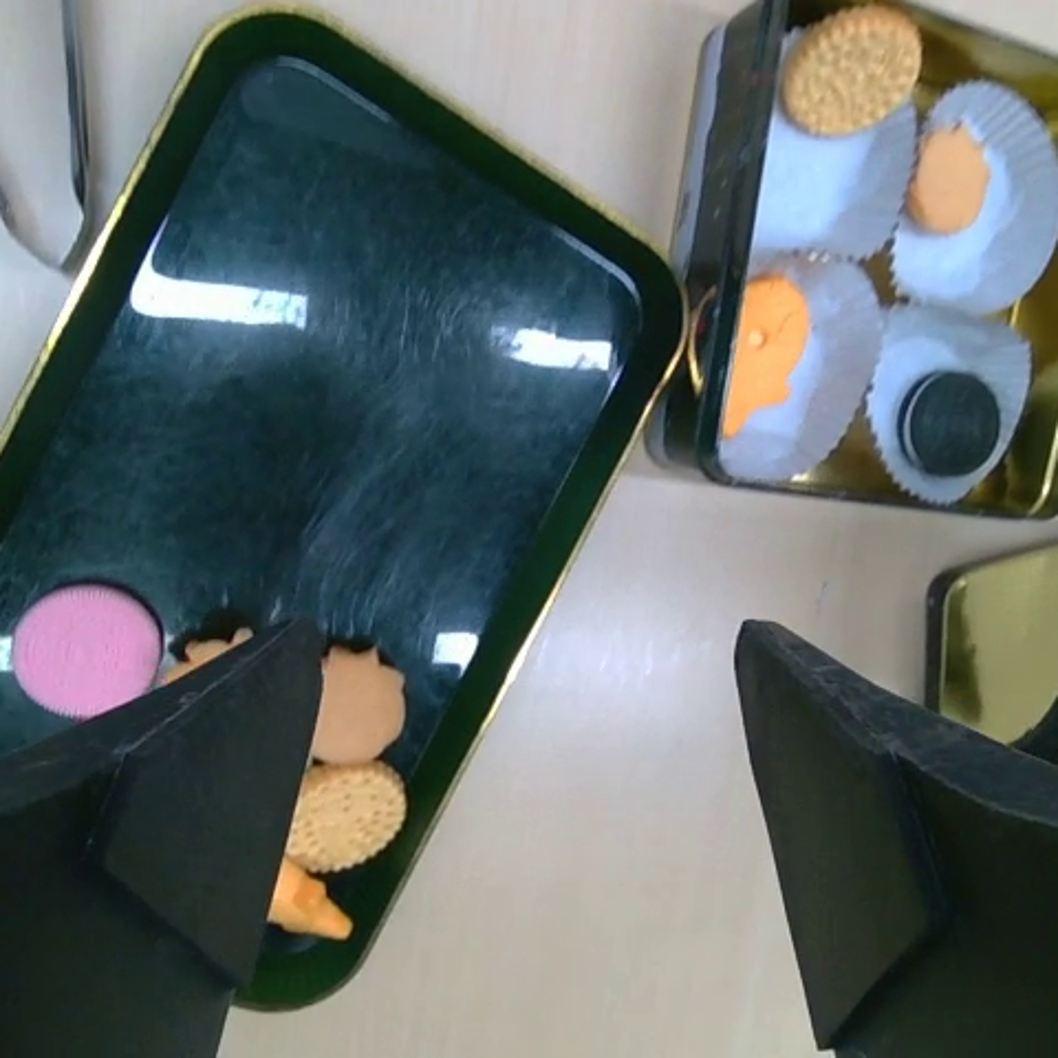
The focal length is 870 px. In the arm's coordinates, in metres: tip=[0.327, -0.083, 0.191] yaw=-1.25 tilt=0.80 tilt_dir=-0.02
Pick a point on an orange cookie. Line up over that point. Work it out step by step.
Orange cookie: at (856, 65)
Spot straight below the gripper: (388, 518)
Gap right in the image: about 0.163 m
Gap up in the image: about 0.160 m
Image right, in the arm's axes = (cos(yaw), sin(yaw)) = (cos(-1.25), sin(-1.25)) = (0.315, -0.949)
Image up, in the arm's axes = (-sin(yaw), cos(yaw)) = (0.949, 0.315)
Move = gap right * image right + gap up * image up = 0.163 * (0.315, -0.949) + 0.160 * (0.949, 0.315) = (0.203, -0.104) m
New position = tip + move = (0.327, -0.083) + (0.203, -0.104) = (0.530, -0.187) m
Length of the move = sqrt(0.203^2 + (-0.104)^2) = 0.228 m
Lined up to begin with (within 0.02 m)? 0.228 >= 0.02, so no
